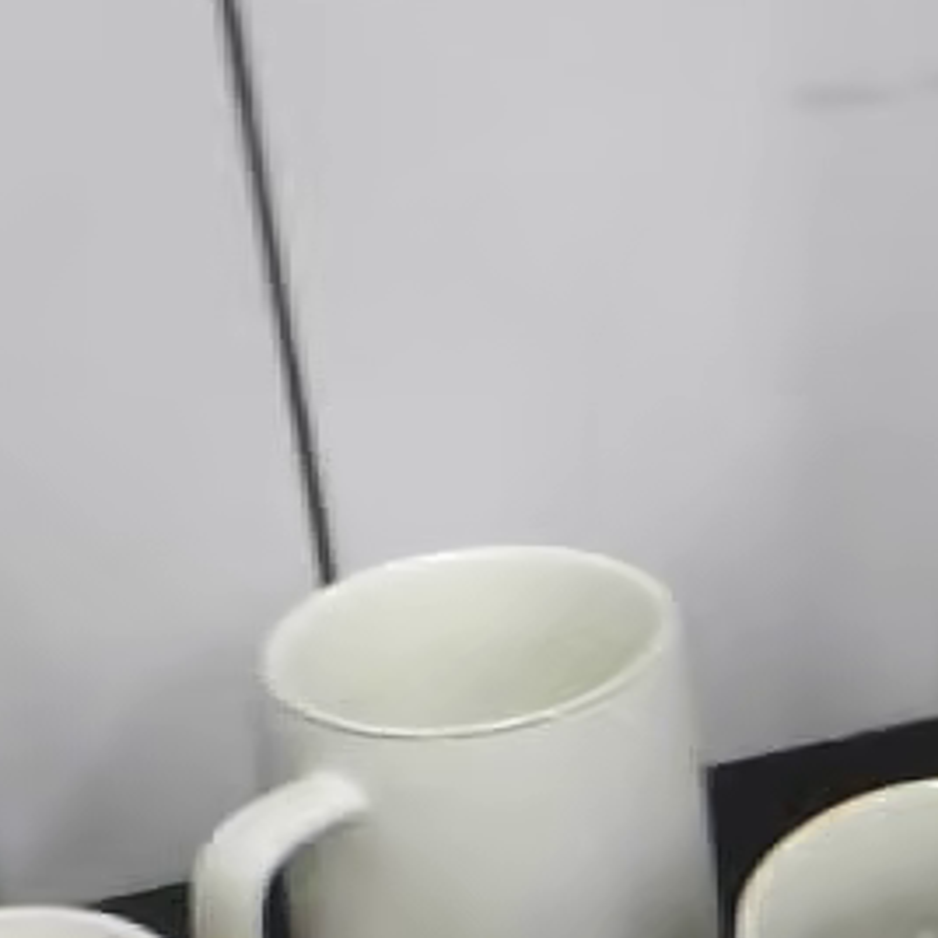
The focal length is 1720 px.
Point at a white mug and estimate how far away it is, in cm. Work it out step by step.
Pixel: (488, 813)
Edges: (229, 820), (705, 820)
Apparent span = 705 - 229 = 476 px
True span ≈ 9.6 cm
Distance = focal length × true span / apparent span = 1720 × 9.6 / 476 = 34.7 cm
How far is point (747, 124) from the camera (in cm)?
39.0
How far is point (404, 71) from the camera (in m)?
0.364
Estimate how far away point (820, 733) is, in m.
0.466
